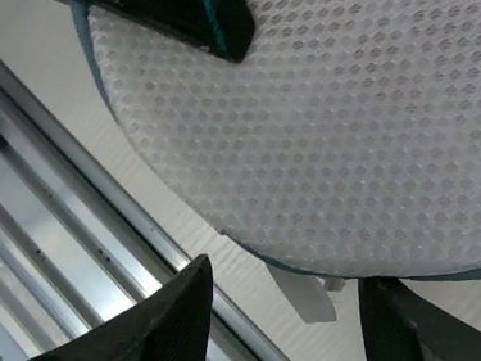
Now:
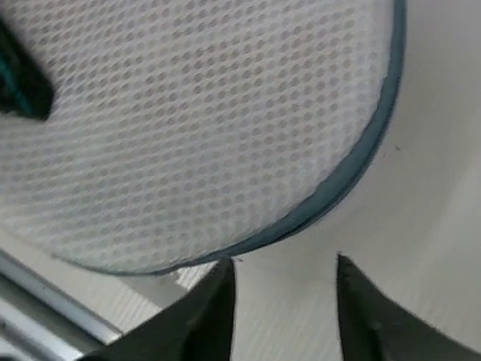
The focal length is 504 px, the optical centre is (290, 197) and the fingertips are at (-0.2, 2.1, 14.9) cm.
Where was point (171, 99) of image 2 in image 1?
[402, 66]
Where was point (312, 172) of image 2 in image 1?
out of view
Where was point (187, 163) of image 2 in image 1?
[412, 155]
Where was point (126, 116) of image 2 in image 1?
[339, 77]
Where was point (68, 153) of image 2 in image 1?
[261, 110]
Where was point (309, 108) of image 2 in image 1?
out of view
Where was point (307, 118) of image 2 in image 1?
out of view
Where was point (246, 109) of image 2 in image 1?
out of view
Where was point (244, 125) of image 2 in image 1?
out of view
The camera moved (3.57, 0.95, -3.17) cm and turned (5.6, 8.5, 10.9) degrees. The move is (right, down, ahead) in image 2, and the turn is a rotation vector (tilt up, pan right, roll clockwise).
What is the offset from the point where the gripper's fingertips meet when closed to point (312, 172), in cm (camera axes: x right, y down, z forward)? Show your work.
Match in image 1: out of view, so can't triangulate
Depth by eye ~ 14.5 cm
Right of the camera = (x - centre x) * depth / focal length = (312 - 290) * 14.5 / 504 = 0.6 cm
Down from the camera = (y - centre y) * depth / focal length = (172 - 197) * 14.5 / 504 = -0.7 cm
Offset = (right, down, depth) - fingertips = (0.6, -0.7, 14.5) - (-0.2, 2.1, 14.9) = (0.8, -2.8, -0.4) cm
Would closing now pinch that exact spot? no
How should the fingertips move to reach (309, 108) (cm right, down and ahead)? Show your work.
Match in image 1: out of view, so can't triangulate
Depth by eye ~ 14.8 cm
Right of the camera = (x - centre x) * depth / focal length = (309 - 290) * 14.8 / 504 = 0.6 cm
Down from the camera = (y - centre y) * depth / focal length = (108 - 197) * 14.8 / 504 = -2.6 cm
Offset = (right, down, depth) - fingertips = (0.6, -2.6, 14.8) - (-0.2, 2.1, 14.9) = (0.8, -4.7, -0.1) cm
Would closing now pinch that exact spot? no
